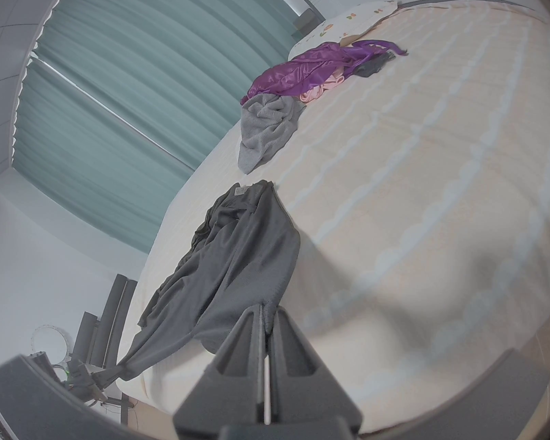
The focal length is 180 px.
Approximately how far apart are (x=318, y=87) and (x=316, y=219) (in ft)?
1.301

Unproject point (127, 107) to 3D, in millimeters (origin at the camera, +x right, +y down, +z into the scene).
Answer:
(-1294, -1001, 1085)

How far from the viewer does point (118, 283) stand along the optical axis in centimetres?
170.8

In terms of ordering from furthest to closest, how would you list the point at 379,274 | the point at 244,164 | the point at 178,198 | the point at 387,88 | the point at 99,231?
the point at 99,231, the point at 178,198, the point at 244,164, the point at 387,88, the point at 379,274

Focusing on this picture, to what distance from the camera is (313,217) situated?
0.224 m

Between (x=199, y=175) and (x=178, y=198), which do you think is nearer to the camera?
(x=199, y=175)

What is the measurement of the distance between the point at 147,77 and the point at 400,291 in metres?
1.902

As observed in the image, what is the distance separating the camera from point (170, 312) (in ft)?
1.056

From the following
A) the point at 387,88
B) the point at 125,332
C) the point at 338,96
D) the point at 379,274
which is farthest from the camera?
the point at 125,332

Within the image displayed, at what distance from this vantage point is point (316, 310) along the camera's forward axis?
15.8cm

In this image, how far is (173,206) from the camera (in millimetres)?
1210

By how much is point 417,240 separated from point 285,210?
0.177m

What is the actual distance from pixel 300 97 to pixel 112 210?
2.480 meters

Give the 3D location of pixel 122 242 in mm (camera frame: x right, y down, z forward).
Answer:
(-2257, 347, 2068)

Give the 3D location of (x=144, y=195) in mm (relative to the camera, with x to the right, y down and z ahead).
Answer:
(-1478, -271, 1692)

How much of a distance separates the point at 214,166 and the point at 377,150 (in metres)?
0.811

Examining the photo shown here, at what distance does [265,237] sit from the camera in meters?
0.244

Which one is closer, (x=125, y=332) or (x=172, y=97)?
(x=125, y=332)

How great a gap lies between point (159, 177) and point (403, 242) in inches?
79.39

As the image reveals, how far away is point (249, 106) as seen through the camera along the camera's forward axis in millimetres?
386

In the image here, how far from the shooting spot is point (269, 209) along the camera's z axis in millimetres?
280

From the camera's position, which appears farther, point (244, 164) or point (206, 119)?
point (206, 119)

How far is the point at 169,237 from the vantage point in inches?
29.76
